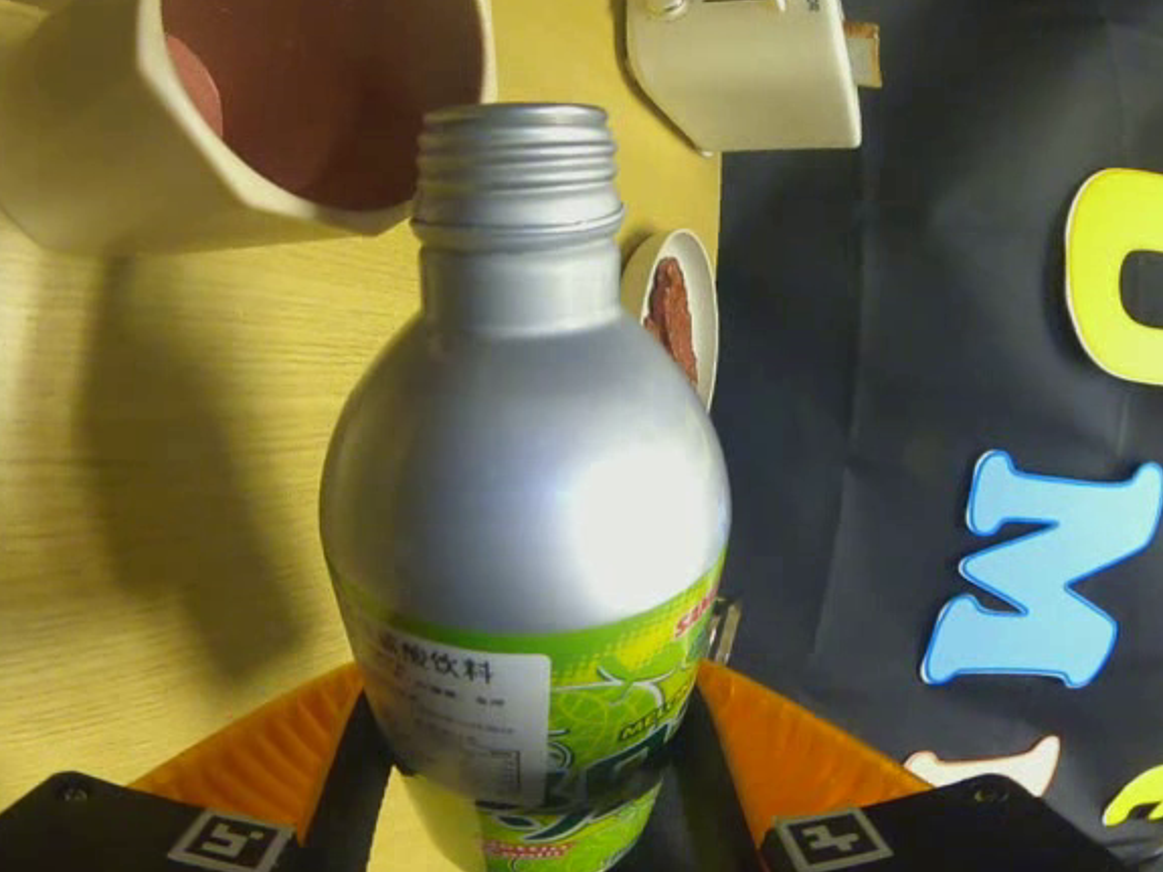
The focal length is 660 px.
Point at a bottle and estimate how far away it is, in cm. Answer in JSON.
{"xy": [524, 480], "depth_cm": 7.8}
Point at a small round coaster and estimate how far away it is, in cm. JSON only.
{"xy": [678, 308], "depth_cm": 58.8}
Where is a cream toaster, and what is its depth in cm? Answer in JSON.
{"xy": [747, 51], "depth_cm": 41.5}
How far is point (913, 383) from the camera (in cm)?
66.3
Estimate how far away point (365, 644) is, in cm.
9.6
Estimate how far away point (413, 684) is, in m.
0.09
